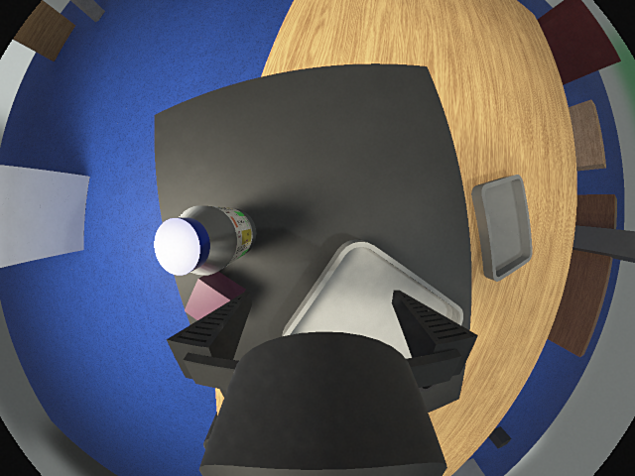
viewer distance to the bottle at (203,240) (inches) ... 4.2
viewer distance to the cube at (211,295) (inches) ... 6.5
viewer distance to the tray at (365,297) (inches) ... 8.1
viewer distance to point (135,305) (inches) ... 32.2
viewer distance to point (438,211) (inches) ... 8.1
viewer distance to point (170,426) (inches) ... 35.5
